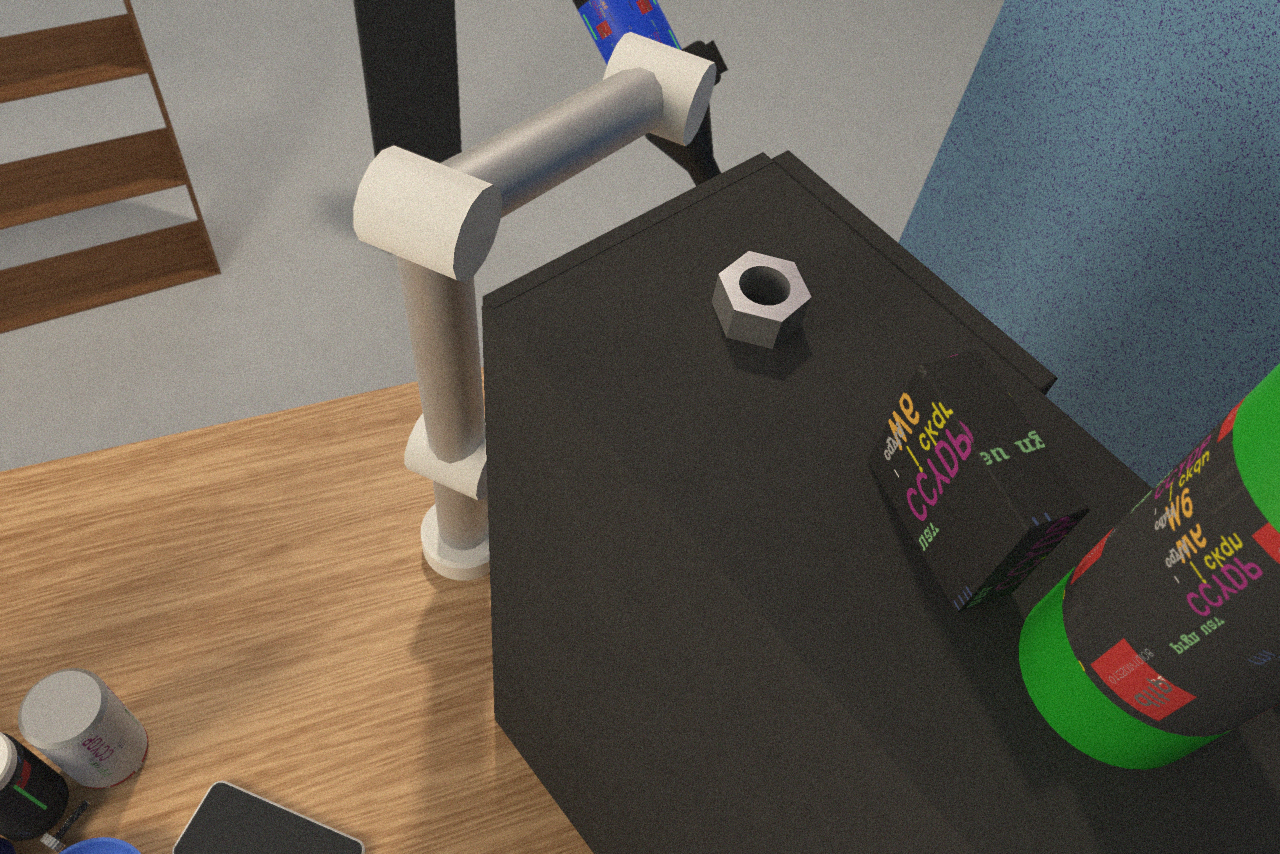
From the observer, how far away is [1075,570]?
15.31 inches

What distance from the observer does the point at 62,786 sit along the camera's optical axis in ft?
2.907

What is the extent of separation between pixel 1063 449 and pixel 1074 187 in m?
0.613

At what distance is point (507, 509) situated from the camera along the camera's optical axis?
2.018ft

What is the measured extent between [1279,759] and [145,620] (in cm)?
93.1

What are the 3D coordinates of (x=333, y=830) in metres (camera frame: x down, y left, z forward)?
(0.348, 0.264, 0.901)

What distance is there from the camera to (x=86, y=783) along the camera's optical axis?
2.919 ft

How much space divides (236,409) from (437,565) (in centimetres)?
123.5

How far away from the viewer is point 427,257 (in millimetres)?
650

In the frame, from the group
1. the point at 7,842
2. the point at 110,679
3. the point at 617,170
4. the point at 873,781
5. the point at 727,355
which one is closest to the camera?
the point at 873,781

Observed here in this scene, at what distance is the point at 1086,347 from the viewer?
40.61 inches

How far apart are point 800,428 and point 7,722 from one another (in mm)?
828

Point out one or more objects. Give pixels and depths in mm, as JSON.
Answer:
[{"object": "can", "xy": [83, 728], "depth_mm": 817}, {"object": "bolt", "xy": [64, 829], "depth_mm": 875}]

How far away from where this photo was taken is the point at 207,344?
85.66 inches

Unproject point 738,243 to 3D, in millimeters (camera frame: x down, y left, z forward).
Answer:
(-93, -50, 528)

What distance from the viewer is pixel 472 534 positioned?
3.313ft

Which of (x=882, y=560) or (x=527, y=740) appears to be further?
(x=527, y=740)

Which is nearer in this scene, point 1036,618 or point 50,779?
point 1036,618
